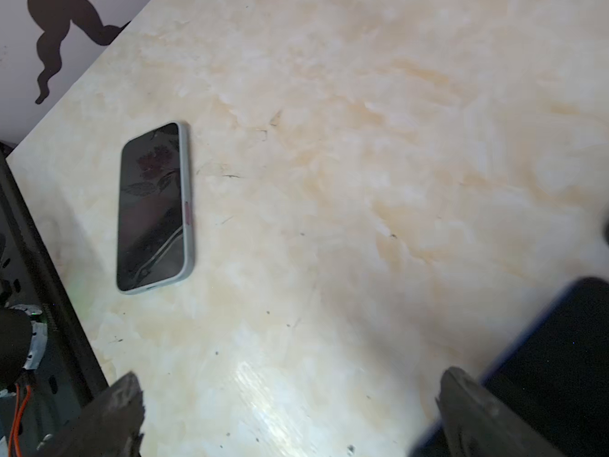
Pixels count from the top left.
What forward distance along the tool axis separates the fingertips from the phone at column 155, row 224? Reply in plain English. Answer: 17.8 centimeters along the approach axis.
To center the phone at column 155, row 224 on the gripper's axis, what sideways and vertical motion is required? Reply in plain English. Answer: It's 11.7 centimeters left and 4.4 centimeters down.
